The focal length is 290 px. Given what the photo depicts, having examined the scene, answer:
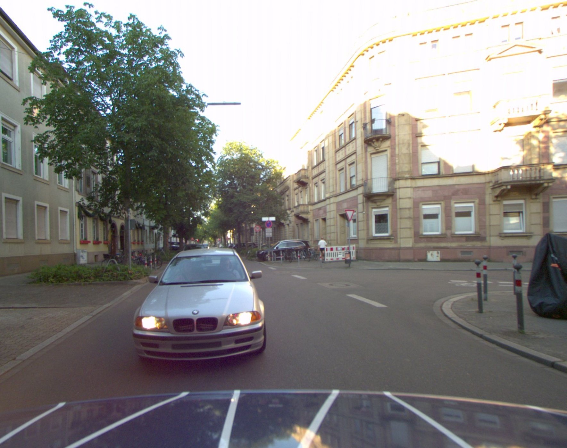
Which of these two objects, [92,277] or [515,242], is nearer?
[92,277]

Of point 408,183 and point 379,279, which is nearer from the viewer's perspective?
point 379,279

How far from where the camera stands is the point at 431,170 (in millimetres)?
19610

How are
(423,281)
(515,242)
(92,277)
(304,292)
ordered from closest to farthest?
(304,292)
(92,277)
(423,281)
(515,242)

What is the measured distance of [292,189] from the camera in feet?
120

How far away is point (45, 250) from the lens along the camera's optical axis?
573 inches

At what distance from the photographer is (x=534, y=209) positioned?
724 inches

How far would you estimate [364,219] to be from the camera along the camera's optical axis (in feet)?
67.6

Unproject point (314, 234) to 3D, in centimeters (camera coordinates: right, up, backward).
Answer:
(279, -115, -2999)

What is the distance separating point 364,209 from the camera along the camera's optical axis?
20.7m

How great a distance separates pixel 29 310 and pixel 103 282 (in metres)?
3.56

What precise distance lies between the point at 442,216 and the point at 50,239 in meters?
23.3

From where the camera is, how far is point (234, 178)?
34.8 meters

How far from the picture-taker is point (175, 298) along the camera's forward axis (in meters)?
3.95

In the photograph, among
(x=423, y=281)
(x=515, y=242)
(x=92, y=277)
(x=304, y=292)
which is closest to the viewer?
(x=304, y=292)

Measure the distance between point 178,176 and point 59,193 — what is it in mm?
9725

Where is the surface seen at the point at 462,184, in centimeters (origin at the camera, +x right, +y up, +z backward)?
(1011, 218, -1911)

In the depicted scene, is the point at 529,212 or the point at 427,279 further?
the point at 529,212

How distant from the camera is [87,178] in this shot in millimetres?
20774

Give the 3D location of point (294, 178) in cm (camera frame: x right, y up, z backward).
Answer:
(93, 542, -3651)

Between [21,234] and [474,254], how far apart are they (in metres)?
24.5

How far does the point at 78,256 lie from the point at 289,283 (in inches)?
631

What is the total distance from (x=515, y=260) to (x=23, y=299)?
13852 mm
